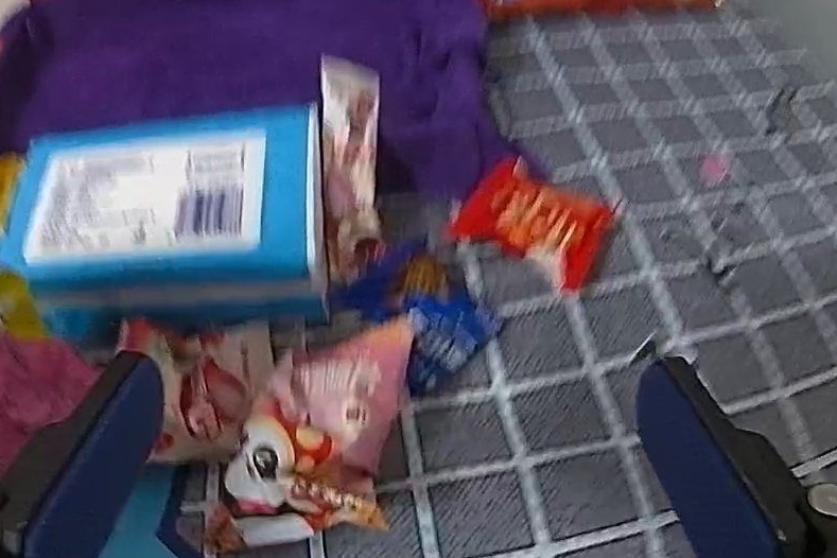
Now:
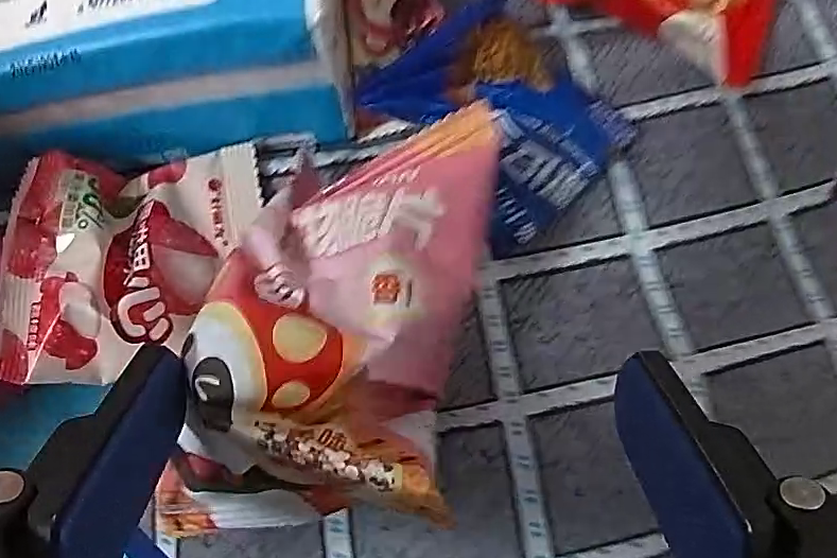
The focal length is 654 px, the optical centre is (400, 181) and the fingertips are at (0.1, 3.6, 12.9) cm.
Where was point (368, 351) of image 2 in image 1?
[343, 445]
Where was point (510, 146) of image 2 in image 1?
[422, 333]
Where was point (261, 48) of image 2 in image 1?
[280, 274]
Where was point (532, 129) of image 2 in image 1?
[436, 320]
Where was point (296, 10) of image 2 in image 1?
[302, 256]
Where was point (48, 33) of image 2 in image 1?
[148, 250]
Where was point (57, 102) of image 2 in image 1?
[145, 289]
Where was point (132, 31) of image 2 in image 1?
[206, 258]
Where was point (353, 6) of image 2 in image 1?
[332, 243]
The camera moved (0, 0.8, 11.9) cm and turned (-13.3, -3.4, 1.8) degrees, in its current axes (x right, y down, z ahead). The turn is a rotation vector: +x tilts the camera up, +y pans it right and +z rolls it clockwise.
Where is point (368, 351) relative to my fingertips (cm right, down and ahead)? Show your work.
Same point in image 1: (343, 445)
Lens distortion: too large to triangulate
Depth ~ 10.8 cm
Right of the camera = (x - centre x) * depth / focal length = (368 - 400) * 10.8 / 654 = -0.5 cm
Down from the camera = (y - centre y) * depth / focal length = (351 - 181) * 10.8 / 654 = 2.8 cm
From the fingertips = (right, down, depth) - fingertips = (-0.5, 2.8, 10.8) - (0.1, 3.6, 12.9) = (-0.6, -0.8, -2.1) cm
If I closed now, would that point be between the fingertips? maybe
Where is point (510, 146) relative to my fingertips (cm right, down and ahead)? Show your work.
Same point in image 1: (422, 333)
Lens distortion: small
Corrected for the turn = (422, 333) rotated by (13.3, 3.4, -1.8) degrees = (462, 177)
Shift in x = 462 - 510 = -48 px
Pixels from centre = 462 - 400 = 62 px
Depth = (focal length * move right - pixels from centre * move ahead) / shift = (654 * 0 - 62 * 11.9) / (-48) = (0 - 737.8) / (-48) = -737.8 / (-48) = 15.4 cm
Right of the camera = (x - centre x) * depth / focal length = (510 - 400) * 15.4 / 654 = 2.6 cm
Down from the camera = (y - centre y) * depth / focal length = (146 - 181) * 15.4 / 654 = -0.8 cm
From the fingertips = (right, down, depth) - fingertips = (2.6, -0.8, 15.4) - (0.1, 3.6, 12.9) = (2.5, -4.4, 2.5) cm
If I closed now, would that point be between the fingertips? no
